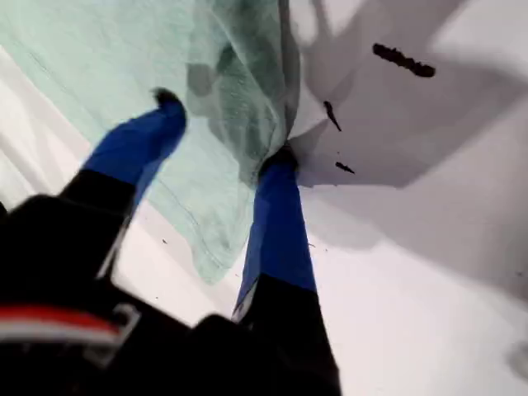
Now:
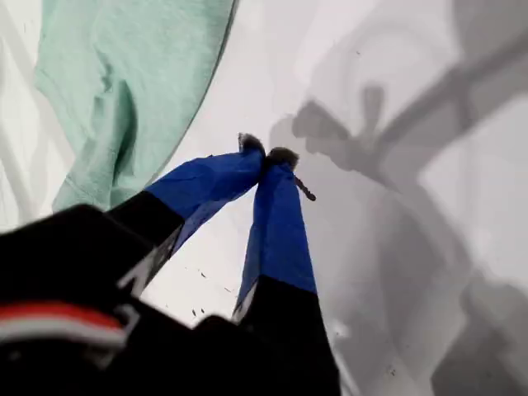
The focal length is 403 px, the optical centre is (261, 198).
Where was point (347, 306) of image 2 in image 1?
[479, 238]
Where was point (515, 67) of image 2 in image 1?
out of view
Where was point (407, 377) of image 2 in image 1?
out of view
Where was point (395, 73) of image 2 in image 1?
out of view
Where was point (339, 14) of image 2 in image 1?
out of view
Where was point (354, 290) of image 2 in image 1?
[485, 212]
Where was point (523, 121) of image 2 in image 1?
out of view
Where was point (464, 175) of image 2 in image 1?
out of view
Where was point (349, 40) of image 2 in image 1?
out of view
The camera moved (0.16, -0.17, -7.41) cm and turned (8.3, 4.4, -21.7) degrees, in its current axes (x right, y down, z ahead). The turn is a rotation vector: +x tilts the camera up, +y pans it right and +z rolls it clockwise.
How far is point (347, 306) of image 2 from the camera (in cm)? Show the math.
Match in image 1: (479, 238)
Lens distortion: small
With the camera's turn undone = (479, 238) rotated by (-8.3, -4.4, 21.7) degrees = (408, 368)
Shift in y = 368 − 306 = 62 px
Pixels from centre = 368 − 198 = 170 px
Depth = (focal length × move down − pixels from centre × move ahead) / shift = (403 × (-0.17) − 170 × (-7.41)) / 62 = (-68.51 − (-1259.7)) / 62 = 1191.19 / 62 = 19.2 cm
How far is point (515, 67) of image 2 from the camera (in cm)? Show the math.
Match in image 1: out of view, so can't triangulate
Depth ≈ 12.5 cm
